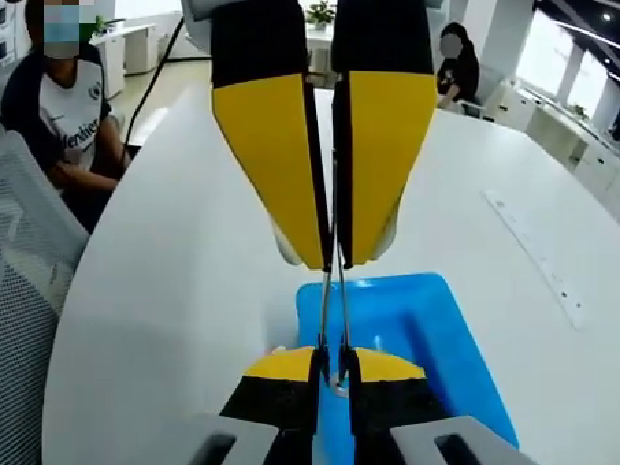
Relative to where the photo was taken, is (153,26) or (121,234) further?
(153,26)

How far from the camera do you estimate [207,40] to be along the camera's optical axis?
0.058 metres

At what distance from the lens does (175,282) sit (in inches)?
9.62

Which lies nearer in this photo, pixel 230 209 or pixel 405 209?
pixel 230 209

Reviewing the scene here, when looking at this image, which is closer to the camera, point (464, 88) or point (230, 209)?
point (230, 209)

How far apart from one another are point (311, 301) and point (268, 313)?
59mm

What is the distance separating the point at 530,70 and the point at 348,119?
5.260 metres

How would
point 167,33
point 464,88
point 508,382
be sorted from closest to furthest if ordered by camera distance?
point 508,382
point 464,88
point 167,33

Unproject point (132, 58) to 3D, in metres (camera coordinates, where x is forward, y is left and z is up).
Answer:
(2.850, 2.492, 2.289)

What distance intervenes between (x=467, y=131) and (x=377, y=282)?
671 millimetres

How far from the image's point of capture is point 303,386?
78mm

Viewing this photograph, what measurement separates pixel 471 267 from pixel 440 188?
16.6 centimetres

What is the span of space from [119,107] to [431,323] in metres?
3.156

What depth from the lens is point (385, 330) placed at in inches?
9.23

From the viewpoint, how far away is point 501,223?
0.381 meters

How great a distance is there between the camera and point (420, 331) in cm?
23.0

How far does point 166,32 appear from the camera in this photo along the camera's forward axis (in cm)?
309.6

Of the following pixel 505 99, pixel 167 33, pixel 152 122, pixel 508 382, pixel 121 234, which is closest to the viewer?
pixel 508 382

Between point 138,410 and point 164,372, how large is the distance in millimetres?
40

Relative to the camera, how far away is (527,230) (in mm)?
377

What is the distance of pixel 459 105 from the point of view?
1.798 metres

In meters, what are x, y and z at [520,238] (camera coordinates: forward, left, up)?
(0.357, -0.319, -0.013)

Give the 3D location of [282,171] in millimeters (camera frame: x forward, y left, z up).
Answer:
(62, 6, 13)
